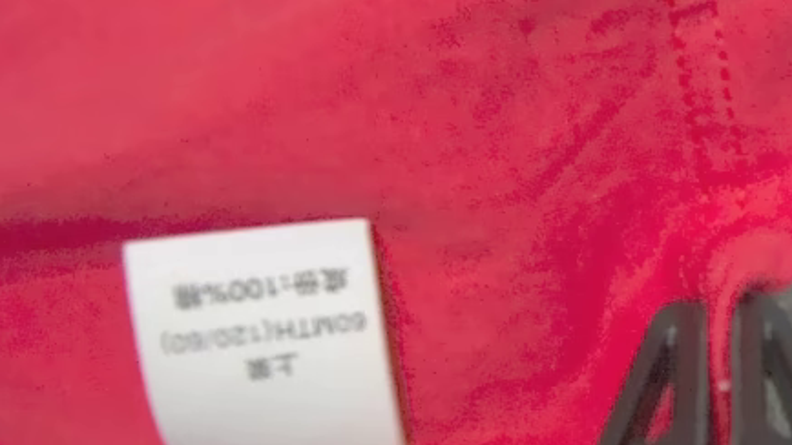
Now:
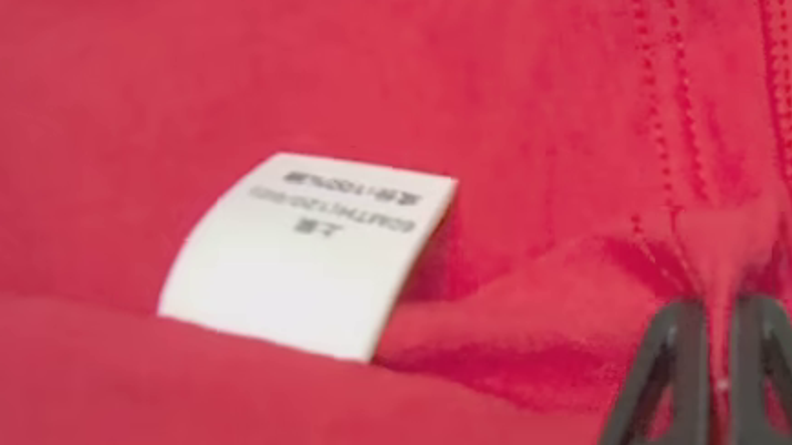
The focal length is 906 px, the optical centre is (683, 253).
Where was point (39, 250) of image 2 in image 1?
hidden
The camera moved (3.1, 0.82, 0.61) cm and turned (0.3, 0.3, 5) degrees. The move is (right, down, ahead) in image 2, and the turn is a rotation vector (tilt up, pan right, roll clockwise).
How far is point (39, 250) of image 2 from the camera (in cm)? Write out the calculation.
In image 1: hidden, so can't triangulate
Depth by eye ~ 12.3 cm
